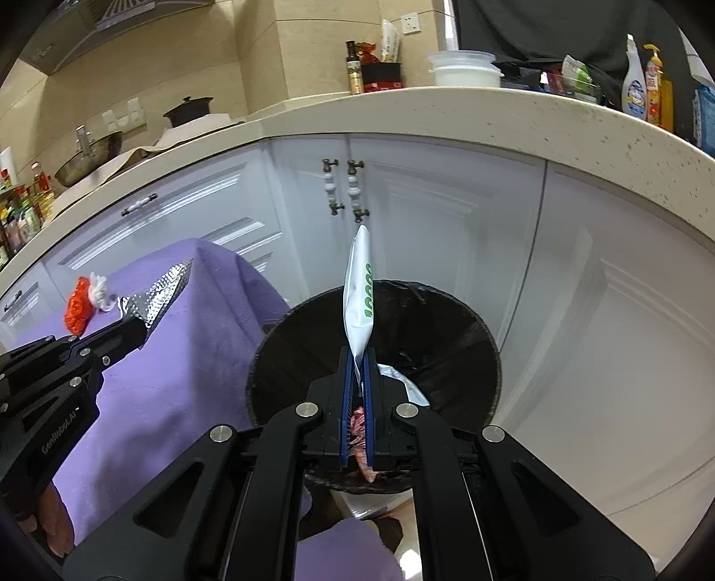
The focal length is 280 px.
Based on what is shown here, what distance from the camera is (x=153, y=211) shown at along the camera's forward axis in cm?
59.1

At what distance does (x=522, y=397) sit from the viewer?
1.198ft

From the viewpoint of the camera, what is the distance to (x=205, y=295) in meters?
0.334

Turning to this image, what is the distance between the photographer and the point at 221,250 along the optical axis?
1.587 feet

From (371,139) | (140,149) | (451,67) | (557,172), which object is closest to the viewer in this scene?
(557,172)

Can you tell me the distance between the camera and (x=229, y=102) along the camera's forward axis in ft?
3.187

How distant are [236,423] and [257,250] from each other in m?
0.724

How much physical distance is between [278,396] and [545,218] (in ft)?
1.175

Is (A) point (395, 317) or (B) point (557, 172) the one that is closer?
(B) point (557, 172)

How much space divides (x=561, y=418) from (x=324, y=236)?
25.78 inches

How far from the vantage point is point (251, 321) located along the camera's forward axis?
0.512 meters

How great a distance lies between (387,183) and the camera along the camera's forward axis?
0.419 meters

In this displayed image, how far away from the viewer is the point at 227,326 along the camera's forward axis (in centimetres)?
34.7

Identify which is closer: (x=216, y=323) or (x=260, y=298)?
(x=216, y=323)

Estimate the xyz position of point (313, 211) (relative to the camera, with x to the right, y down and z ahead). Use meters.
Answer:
(-0.115, -0.201, 0.685)

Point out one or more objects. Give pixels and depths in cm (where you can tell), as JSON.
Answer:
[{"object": "foil", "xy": [163, 293]}, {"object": "trash bin", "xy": [474, 331], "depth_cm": 29.5}]

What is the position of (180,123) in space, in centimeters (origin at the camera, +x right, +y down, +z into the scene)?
(-62.9, -58.6, 68.9)

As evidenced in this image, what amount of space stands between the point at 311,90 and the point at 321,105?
50.6 centimetres
